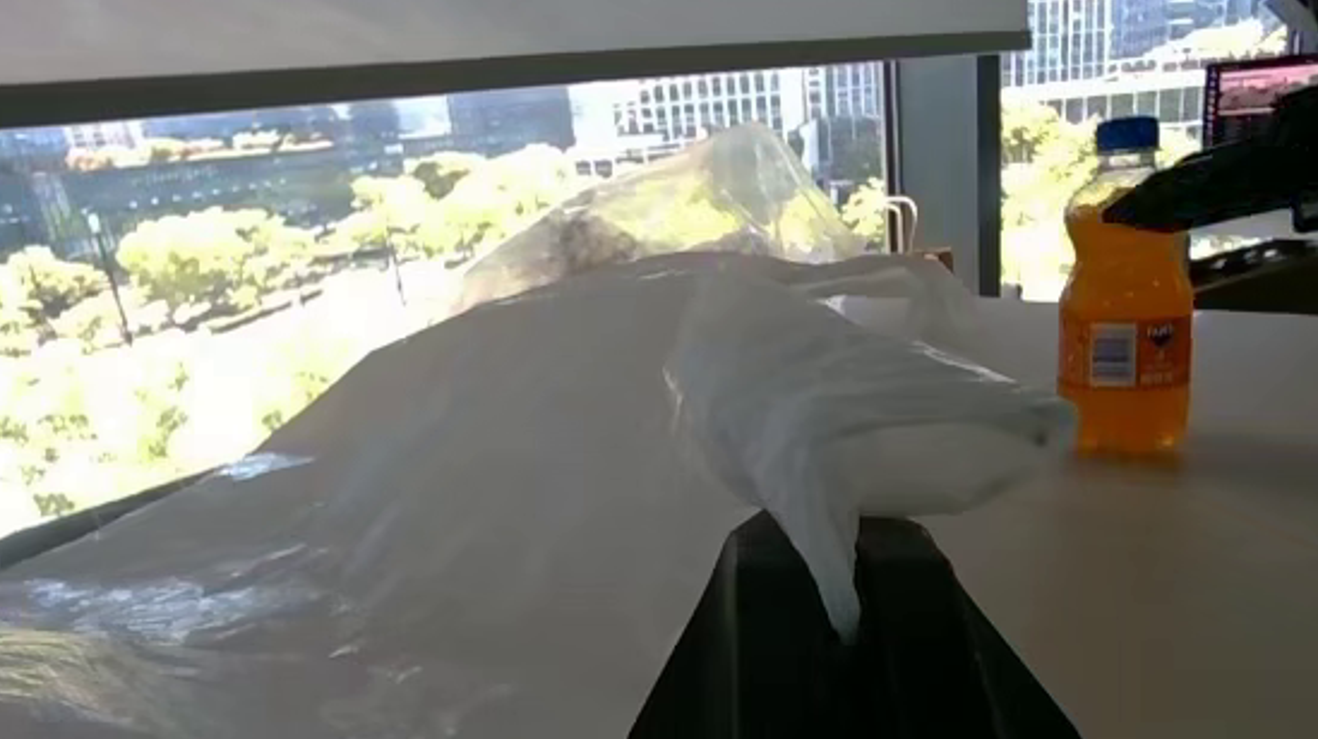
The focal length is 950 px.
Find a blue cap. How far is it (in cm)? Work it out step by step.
Location: (1122, 135)
Edge pixels: (1095, 136), (1157, 132)
Size in pixels = sqrt((1157 - 1095)^2 + (136 - 132)^2) = 62 px
True size: about 2.6 cm
Distance = focal length * true size / size in pixels = 950 * 2.6 / 62 = 39.8 cm
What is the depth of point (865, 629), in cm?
6.7
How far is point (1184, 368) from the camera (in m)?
0.447
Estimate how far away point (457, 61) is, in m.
0.783
